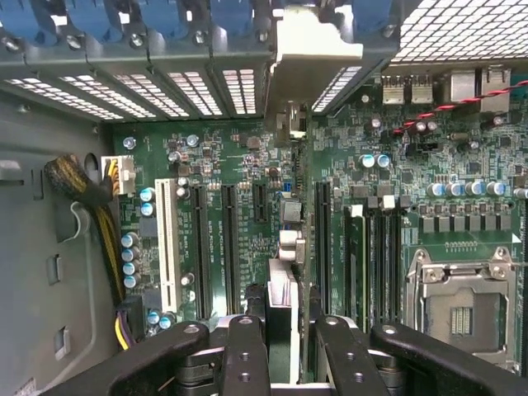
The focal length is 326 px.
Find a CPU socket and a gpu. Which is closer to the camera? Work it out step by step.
CPU socket: pixel (467, 310), depth ~ 22.0 cm
Gpu: pixel (287, 290), depth ~ 12.7 cm
Compare the depths: 12.7 < 22.0
Closer to the camera: gpu
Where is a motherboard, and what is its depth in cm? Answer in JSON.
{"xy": [238, 165], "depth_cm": 21.5}
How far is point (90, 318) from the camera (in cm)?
19.0
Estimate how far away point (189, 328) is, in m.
0.103
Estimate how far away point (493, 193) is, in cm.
21.2
